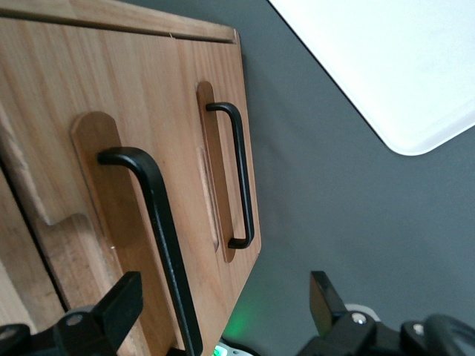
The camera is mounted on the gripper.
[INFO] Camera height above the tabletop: 15.2 inches
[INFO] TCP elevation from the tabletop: 10.9 inches
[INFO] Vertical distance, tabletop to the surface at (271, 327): 0.0 inches
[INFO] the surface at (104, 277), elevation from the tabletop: 11.6 inches
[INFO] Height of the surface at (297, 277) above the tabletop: 0.0 inches
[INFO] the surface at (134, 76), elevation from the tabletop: 8.9 inches
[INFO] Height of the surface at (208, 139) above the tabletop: 5.4 inches
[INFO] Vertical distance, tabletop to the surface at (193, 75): 5.6 inches
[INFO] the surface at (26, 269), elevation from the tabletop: 12.9 inches
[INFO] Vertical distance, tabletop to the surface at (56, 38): 10.9 inches
